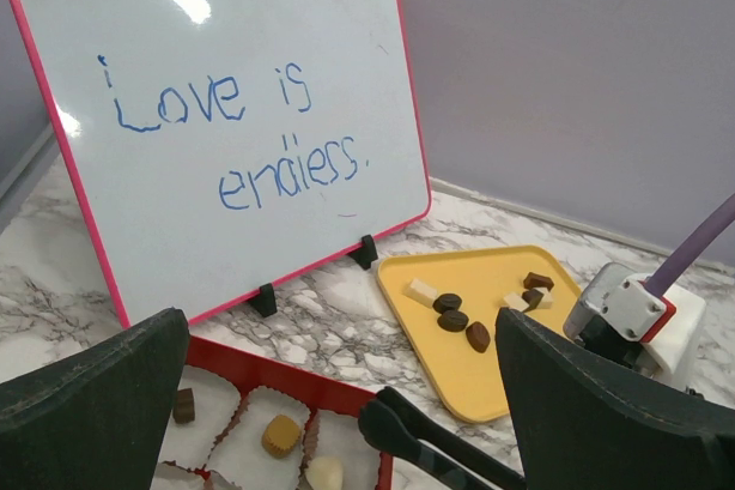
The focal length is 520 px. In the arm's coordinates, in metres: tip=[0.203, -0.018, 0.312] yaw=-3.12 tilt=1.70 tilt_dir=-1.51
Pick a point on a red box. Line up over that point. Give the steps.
Red box: pixel (245, 368)
Spot straight below the gripper: below the picture
Offset right in the picture ≈ -0.004 m
Offset up in the picture ≈ 0.156 m
Picture right, in the arm's axes = (cos(yaw), sin(yaw)) = (cos(-3.12), sin(-3.12)) = (-1.000, -0.022)
Picture up, in the arm's axes = (-sin(yaw), cos(yaw)) = (0.022, -1.000)
Move = offset right × picture right + offset up × picture up = -0.004 × (-1.000, -0.022) + 0.156 × (0.022, -1.000) = (0.007, -0.156) m
Target = tip + move = (0.203, -0.018) + (0.007, -0.156) = (0.210, -0.174) m
Length of the move = √(0.007² + (-0.156)²) = 0.156 m
Lined up before moving (within 0.02 m)? 0.156 ≥ 0.02, so no
